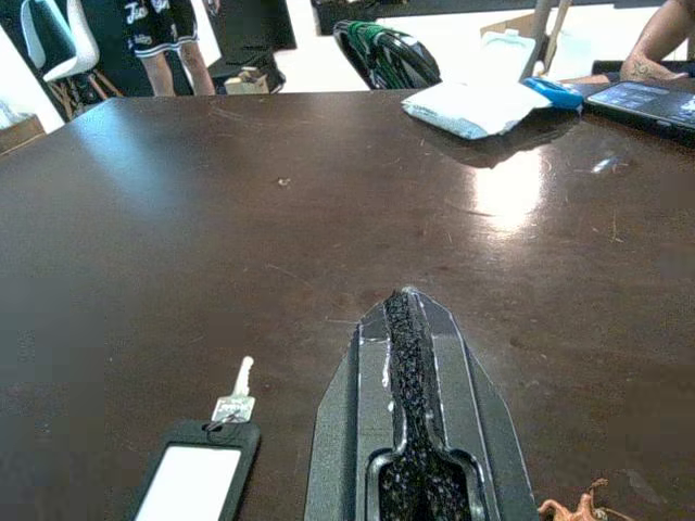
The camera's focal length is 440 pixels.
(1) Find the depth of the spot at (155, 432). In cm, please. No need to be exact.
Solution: Depth: 28 centimetres.
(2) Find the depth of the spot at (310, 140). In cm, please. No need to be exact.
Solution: Depth: 57 centimetres.
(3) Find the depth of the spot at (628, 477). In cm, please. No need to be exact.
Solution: Depth: 22 centimetres.
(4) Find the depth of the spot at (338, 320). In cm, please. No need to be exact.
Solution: Depth: 33 centimetres.
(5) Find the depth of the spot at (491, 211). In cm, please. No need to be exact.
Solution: Depth: 39 centimetres.
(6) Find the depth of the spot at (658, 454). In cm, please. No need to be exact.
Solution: Depth: 22 centimetres.
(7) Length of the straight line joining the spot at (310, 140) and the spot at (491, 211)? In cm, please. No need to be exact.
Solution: Looks like 28 centimetres.
